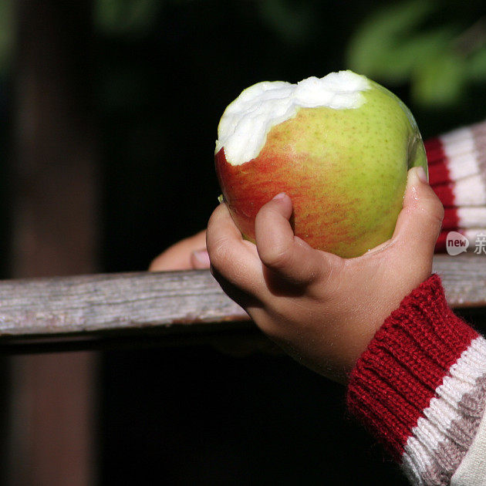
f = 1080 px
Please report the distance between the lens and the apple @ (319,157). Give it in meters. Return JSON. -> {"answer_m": 0.392}
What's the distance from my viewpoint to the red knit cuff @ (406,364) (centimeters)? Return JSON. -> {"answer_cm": 37.7}
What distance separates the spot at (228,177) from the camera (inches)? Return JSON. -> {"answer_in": 16.1}
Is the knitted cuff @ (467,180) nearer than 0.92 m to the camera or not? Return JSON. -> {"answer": true}
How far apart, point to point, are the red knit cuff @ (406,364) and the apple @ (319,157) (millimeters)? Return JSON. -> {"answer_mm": 81}
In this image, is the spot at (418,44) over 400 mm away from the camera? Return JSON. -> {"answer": true}
